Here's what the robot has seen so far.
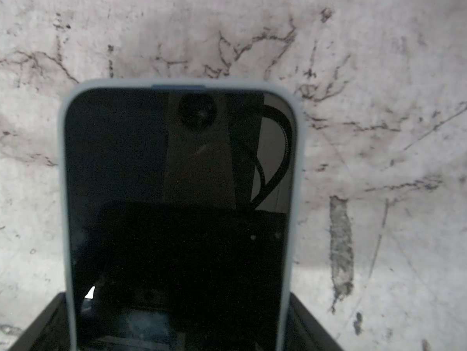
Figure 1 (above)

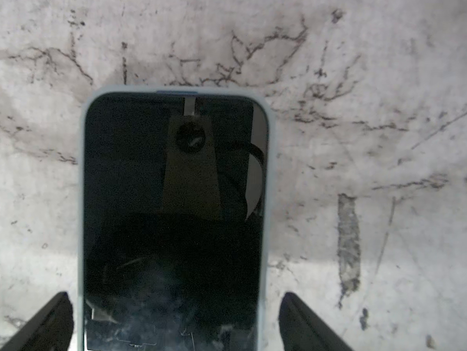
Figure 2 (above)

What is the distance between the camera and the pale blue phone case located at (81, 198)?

Around 0.093 metres.

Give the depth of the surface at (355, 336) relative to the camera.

Around 0.134 metres.

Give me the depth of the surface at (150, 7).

Around 0.098 metres.

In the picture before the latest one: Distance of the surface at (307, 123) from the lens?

Around 0.115 metres.

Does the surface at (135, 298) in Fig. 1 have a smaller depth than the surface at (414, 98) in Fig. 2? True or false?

True.

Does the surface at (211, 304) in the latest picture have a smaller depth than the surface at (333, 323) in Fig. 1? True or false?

True.

